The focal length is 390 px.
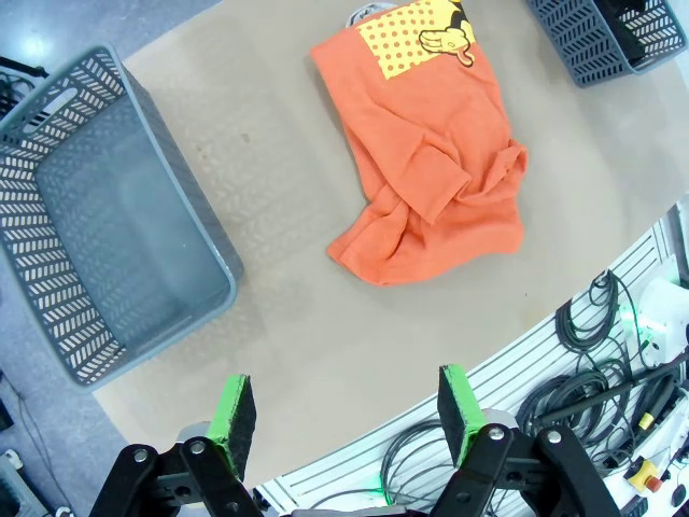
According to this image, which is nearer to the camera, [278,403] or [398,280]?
[398,280]

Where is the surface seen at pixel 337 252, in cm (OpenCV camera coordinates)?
(-0.7, -0.9, 45.2)

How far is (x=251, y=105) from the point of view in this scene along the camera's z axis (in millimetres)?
435

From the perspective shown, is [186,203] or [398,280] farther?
[398,280]

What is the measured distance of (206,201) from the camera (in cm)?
42.5

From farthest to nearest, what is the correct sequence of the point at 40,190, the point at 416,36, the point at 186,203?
1. the point at 40,190
2. the point at 416,36
3. the point at 186,203

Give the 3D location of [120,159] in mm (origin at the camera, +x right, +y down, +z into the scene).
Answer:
(-278, -124, 418)

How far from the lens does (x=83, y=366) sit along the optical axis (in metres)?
0.35

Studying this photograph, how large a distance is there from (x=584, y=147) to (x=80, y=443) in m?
1.98

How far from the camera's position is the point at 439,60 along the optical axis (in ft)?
1.27

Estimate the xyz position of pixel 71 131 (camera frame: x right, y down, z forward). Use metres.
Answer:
(-0.353, -0.166, 0.399)

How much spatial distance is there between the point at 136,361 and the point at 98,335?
12.7 cm

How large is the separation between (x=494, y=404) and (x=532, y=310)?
0.875 ft

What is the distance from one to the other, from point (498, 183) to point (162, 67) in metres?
0.44

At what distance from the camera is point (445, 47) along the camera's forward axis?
0.39 metres

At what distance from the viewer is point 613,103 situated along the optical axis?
49.0 centimetres

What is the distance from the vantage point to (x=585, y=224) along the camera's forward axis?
50.4 cm

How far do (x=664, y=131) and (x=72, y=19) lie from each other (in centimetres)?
198.8

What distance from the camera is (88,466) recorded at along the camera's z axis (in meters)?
1.31

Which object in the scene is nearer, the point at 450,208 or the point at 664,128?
the point at 450,208

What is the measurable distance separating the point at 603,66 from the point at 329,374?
562 mm

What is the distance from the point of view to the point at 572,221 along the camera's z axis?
1.641 ft

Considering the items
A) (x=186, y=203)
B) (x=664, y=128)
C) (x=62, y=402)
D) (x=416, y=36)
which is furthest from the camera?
(x=62, y=402)
